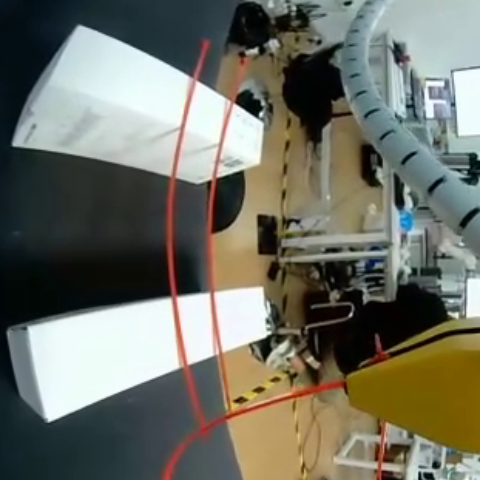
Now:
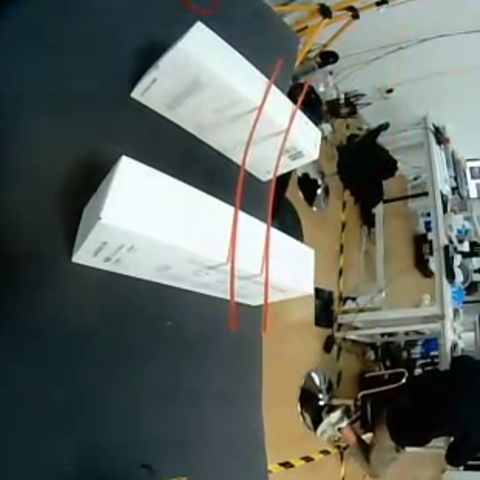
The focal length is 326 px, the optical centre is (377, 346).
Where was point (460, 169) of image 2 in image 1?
[418, 88]
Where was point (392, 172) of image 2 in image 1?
[343, 94]
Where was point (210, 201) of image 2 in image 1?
[146, 308]
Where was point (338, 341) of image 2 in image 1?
[283, 266]
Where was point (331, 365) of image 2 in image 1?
[276, 290]
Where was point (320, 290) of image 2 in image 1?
[262, 217]
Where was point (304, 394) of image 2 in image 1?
hidden
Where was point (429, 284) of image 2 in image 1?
[376, 196]
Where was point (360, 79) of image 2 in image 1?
out of view
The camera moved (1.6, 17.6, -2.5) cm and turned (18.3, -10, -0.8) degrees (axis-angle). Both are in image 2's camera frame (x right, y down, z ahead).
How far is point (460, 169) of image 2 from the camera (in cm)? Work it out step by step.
Match in image 1: (418, 88)
Lens distortion: too large to triangulate
Estimated depth ≈ 219.5 cm
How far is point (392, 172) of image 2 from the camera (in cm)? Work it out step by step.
Match in image 1: (343, 94)
Lens distortion: too large to triangulate
Estimated depth ≈ 173.4 cm
